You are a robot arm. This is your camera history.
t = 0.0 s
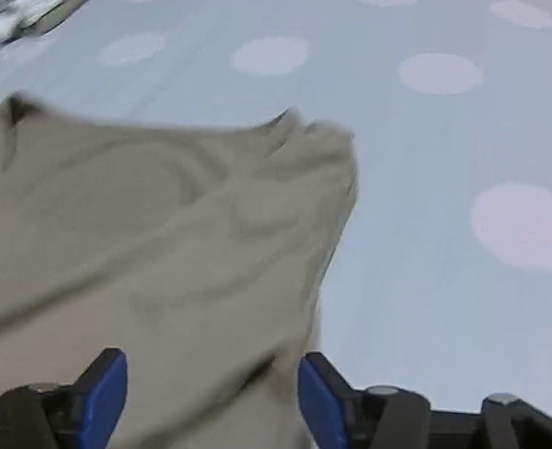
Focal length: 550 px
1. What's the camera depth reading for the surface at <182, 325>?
Looks like 261 mm.
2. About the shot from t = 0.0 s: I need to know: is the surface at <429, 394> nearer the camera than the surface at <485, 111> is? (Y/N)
Y
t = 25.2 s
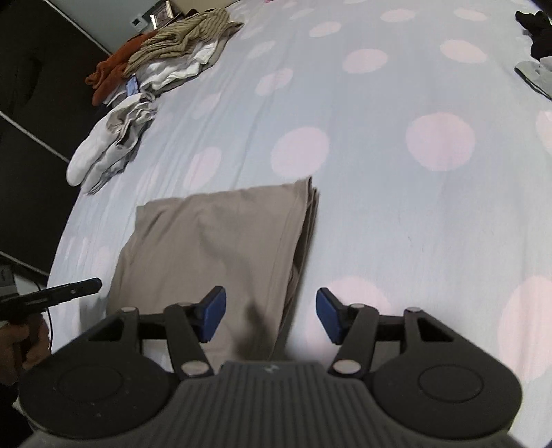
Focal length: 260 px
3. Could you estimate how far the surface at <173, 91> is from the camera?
I'd say 602 mm.
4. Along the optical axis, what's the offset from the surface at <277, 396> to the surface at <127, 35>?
My estimate is 1209 mm.
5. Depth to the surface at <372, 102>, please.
It's 245 mm away.
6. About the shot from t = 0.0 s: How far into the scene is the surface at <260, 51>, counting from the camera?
Maybe 475 mm.
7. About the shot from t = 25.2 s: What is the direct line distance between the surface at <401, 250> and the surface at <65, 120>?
About 2026 mm, straight-line.
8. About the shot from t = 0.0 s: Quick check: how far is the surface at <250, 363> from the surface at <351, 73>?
273 mm
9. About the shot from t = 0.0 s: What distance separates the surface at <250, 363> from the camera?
Roughly 241 mm.
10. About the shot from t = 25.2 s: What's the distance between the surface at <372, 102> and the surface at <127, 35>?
It's about 2043 mm.
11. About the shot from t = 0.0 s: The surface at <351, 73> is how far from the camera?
The surface at <351, 73> sits about 430 mm away.
